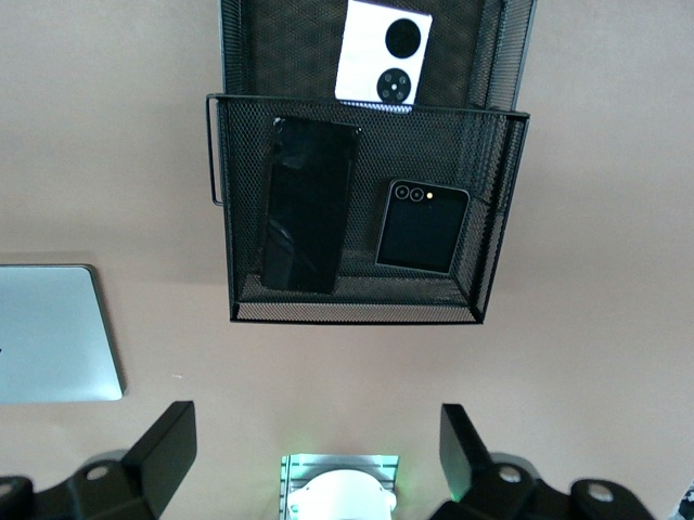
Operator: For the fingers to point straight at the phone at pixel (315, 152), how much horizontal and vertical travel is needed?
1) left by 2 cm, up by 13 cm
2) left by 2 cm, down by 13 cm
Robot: 1) left by 2 cm, up by 13 cm
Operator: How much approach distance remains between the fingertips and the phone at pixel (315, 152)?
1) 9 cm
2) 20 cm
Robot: 2) 20 cm
